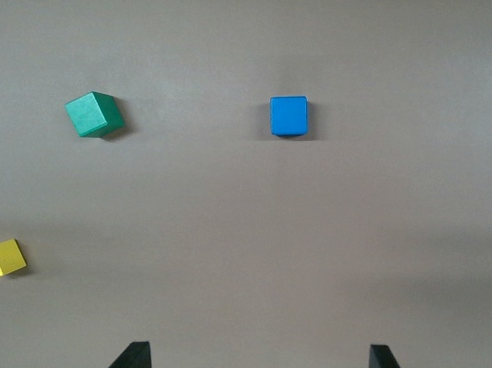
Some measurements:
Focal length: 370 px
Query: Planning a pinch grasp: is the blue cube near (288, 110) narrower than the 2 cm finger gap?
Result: Nope.
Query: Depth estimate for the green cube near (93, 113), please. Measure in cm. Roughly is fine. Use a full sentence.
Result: The z-distance from the camera to the green cube near (93, 113) is 52 cm.
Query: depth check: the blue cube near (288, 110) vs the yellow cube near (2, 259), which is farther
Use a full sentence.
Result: In this photo, of the blue cube near (288, 110) and the yellow cube near (2, 259), the more distant one is the yellow cube.
